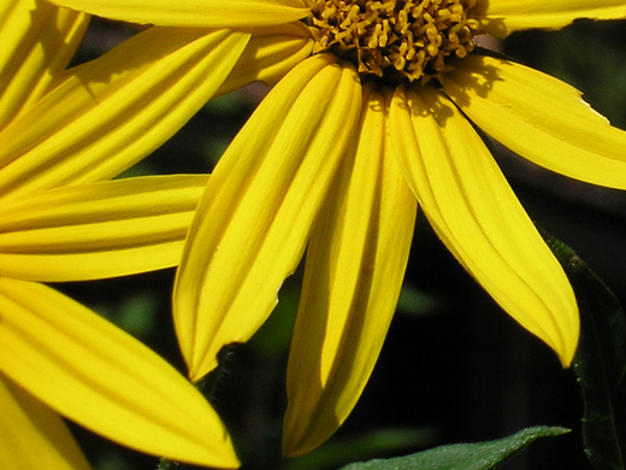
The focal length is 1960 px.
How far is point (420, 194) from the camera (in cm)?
17.6
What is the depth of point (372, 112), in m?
0.186
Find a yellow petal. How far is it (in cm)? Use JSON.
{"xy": [600, 145], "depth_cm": 18.0}
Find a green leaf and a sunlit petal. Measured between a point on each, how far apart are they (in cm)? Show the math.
Green leaf: pixel (612, 399), depth ≈ 19.2 cm
Sunlit petal: pixel (349, 285), depth ≈ 17.0 cm
Difference in the image plane ≈ 2.9 cm
Depth difference = 19.2 − 17.0 = 2.2 cm
Total distance = √(difference in the image plane² + depth difference²) = √(2.9² + 2.2²) = 3.6 cm
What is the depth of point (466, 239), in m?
0.174
